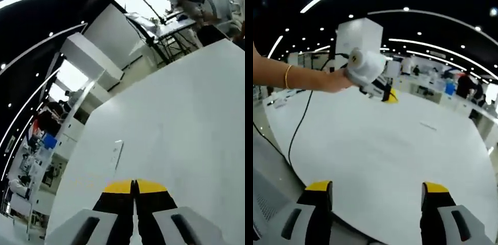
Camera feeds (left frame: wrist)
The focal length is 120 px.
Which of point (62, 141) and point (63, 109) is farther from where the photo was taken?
point (63, 109)

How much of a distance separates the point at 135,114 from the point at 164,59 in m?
0.57

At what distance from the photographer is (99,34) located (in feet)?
12.83

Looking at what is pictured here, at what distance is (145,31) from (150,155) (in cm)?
77.5

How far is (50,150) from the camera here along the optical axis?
81.37 inches

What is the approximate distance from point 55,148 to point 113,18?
4.53 metres

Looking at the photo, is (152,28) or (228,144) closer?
(228,144)

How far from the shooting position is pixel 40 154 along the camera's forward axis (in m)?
1.93

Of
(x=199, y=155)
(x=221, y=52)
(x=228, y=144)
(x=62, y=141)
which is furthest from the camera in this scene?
(x=62, y=141)

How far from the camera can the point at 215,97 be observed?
0.27 metres

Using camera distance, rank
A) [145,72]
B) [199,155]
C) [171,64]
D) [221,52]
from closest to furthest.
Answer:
1. [199,155]
2. [221,52]
3. [171,64]
4. [145,72]

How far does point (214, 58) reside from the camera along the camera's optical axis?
344 millimetres

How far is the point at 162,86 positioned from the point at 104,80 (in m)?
4.16

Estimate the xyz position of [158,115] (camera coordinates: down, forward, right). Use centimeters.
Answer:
(-2.5, 42.4, 12.8)

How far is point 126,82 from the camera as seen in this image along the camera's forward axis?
3646 mm

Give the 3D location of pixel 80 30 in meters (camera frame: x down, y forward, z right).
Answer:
(-3.839, 3.840, -1.859)

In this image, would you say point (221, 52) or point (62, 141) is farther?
point (62, 141)

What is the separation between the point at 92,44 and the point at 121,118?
4.69 meters

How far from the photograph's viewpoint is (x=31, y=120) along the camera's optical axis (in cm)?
510.3

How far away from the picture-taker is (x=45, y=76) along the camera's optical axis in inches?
184.71

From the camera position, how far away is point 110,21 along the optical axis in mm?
3379

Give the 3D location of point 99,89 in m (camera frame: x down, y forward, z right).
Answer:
(-0.944, 3.398, -0.657)

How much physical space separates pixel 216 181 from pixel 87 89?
3758mm
